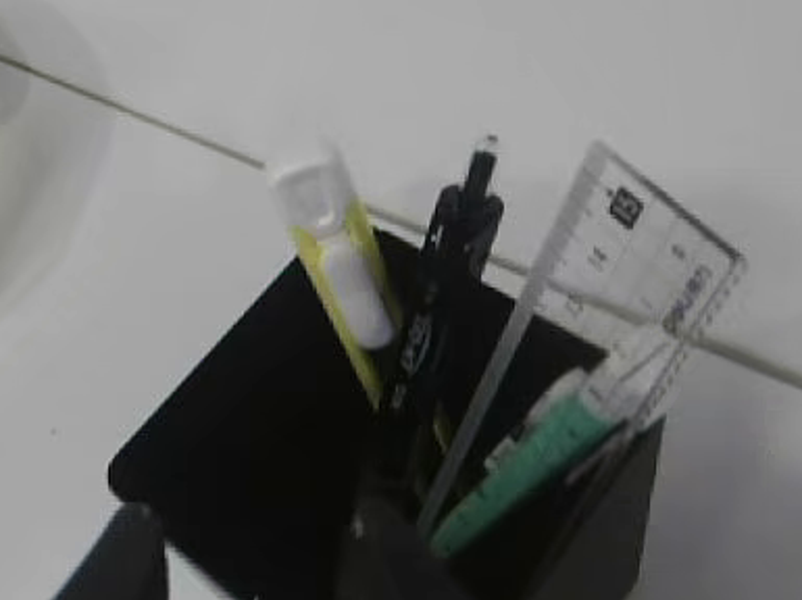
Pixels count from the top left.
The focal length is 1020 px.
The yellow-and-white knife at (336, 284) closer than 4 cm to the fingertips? no
